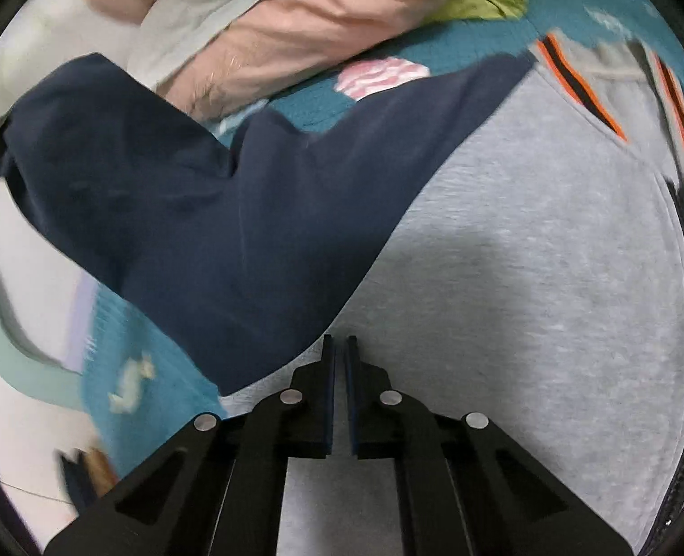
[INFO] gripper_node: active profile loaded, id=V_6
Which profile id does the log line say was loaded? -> V_6
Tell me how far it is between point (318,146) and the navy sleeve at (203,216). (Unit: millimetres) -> roughly 91 mm
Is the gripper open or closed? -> Nearly closed, with a narrow gap
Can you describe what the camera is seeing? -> A grey garment with a dark navy sleeve and orange and black striped trim at the collar is spread out on a teal patterned fabric. Other pieces of cloth, including a peach-coloured one, lie along the top. The two black jaws of a gripper reach in from the bottom.
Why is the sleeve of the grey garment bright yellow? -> The sleeve isn't yellow; it is dark navy blue.
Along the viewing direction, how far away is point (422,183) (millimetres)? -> roughly 129 mm
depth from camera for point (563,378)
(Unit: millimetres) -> roughly 65 mm
